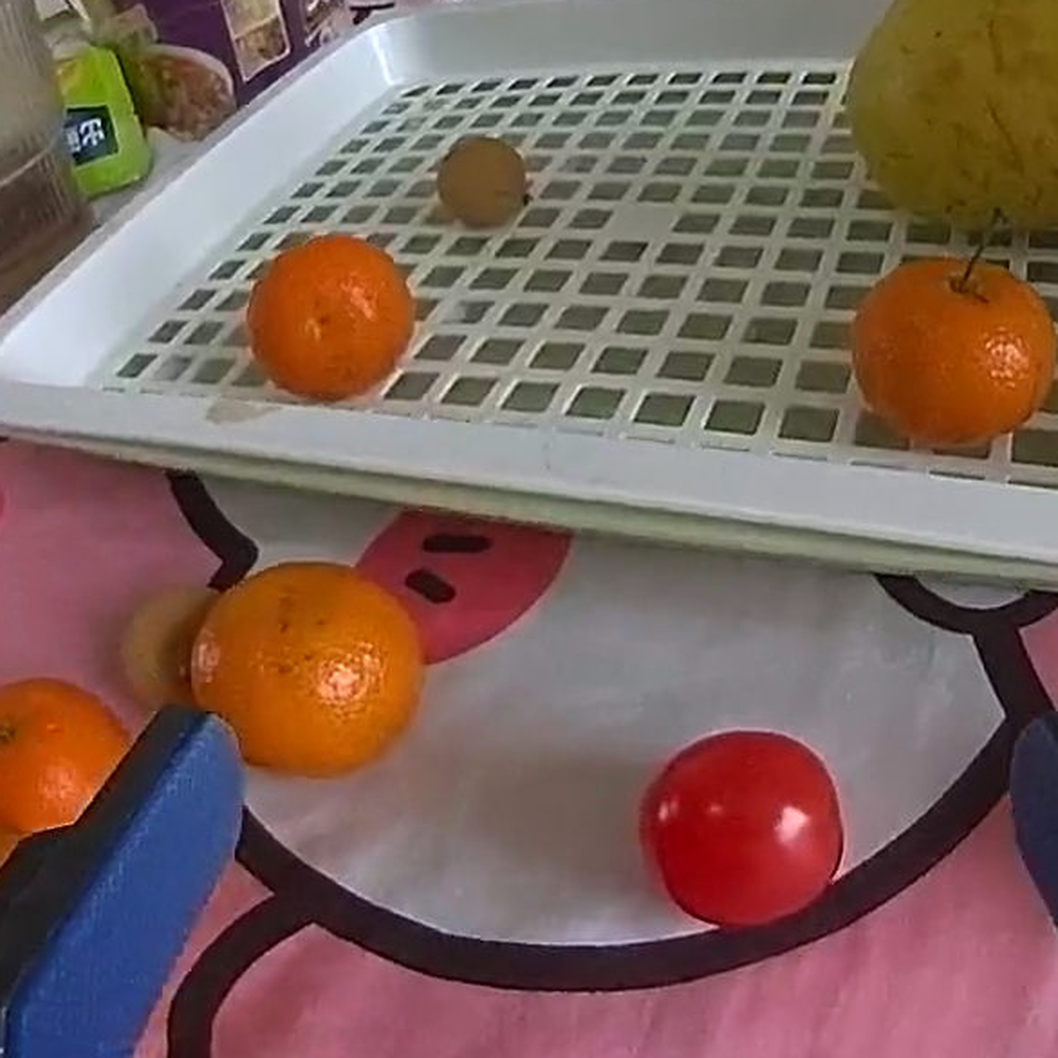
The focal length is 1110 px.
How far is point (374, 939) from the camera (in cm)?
16.2
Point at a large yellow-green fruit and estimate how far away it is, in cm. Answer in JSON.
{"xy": [990, 102], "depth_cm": 22.4}
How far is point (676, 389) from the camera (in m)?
0.237
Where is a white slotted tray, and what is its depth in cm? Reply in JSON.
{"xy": [629, 361], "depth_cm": 24.8}
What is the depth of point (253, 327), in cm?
24.0
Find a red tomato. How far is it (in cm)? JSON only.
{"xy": [739, 809], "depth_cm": 14.5}
